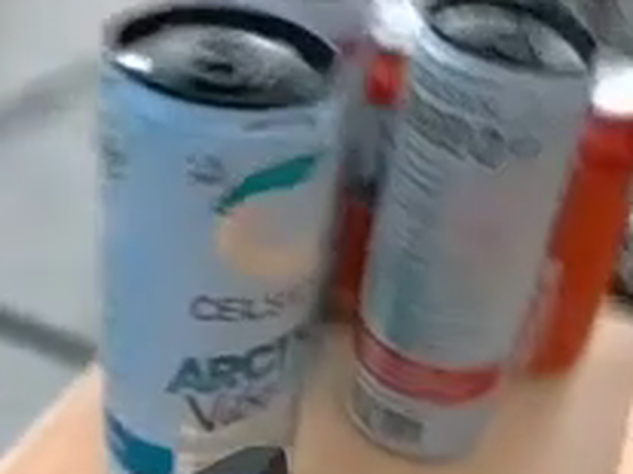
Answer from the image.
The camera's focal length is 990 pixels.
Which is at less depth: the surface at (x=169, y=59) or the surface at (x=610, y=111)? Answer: the surface at (x=169, y=59)
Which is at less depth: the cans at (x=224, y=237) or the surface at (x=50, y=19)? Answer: the cans at (x=224, y=237)
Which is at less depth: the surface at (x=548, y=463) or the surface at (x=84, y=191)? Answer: the surface at (x=548, y=463)
